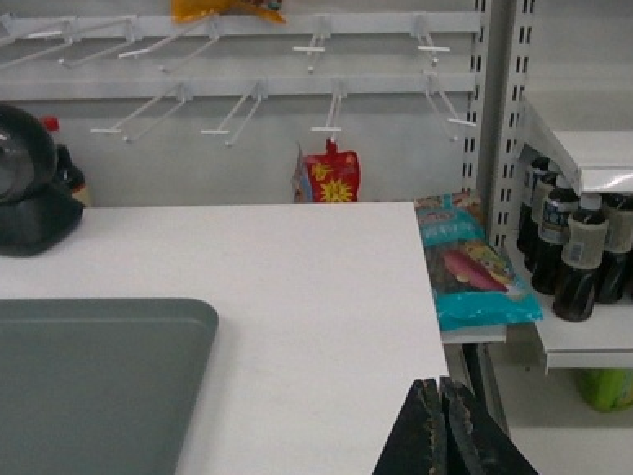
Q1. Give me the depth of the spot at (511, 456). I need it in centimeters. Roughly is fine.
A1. 8 centimeters

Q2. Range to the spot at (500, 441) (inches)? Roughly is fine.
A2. 3 inches

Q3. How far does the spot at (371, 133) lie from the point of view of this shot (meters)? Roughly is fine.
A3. 1.12 meters

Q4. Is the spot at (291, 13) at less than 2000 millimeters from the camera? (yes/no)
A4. Yes

